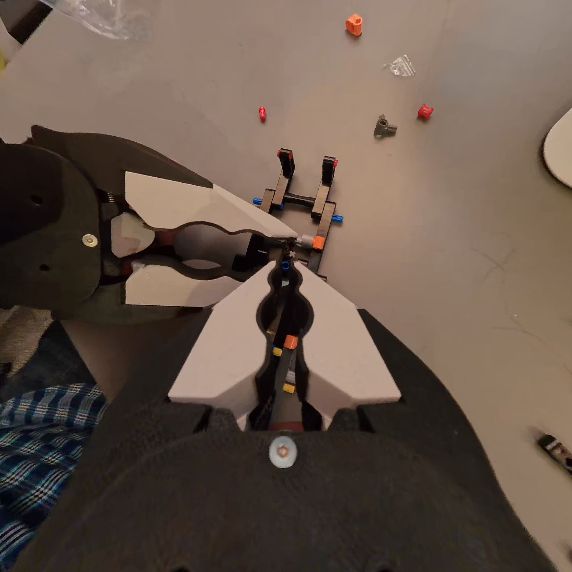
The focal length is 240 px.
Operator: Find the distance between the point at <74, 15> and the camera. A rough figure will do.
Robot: 10 inches.
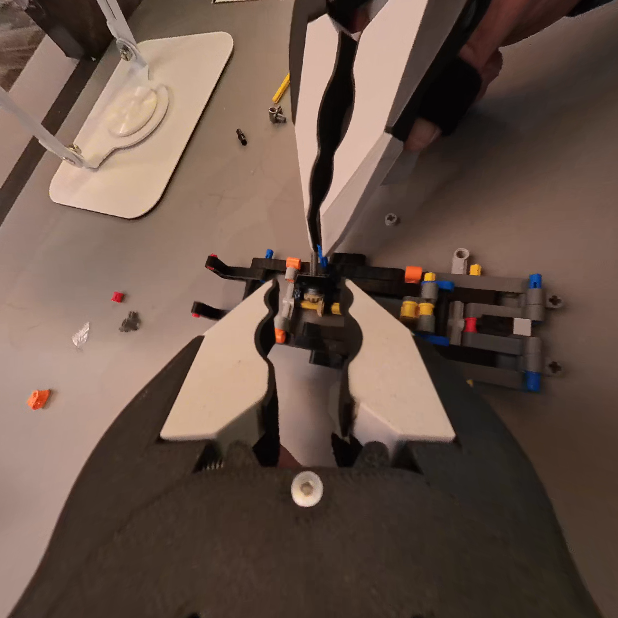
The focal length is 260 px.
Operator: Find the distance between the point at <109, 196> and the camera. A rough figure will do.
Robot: 10 inches.
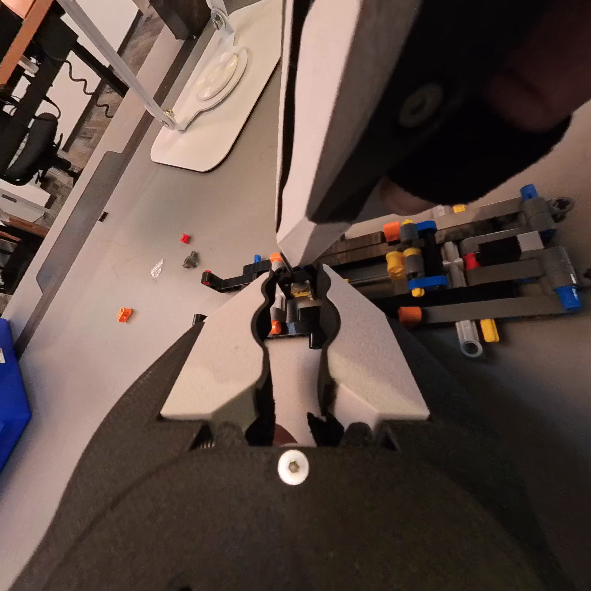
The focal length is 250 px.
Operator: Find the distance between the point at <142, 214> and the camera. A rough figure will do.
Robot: 12 inches.
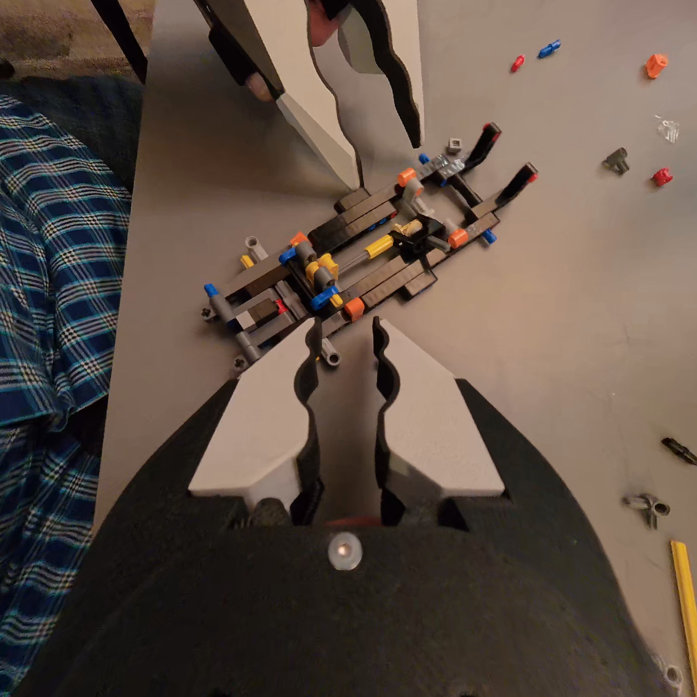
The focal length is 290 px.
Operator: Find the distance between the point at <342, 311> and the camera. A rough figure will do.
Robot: 6 inches.
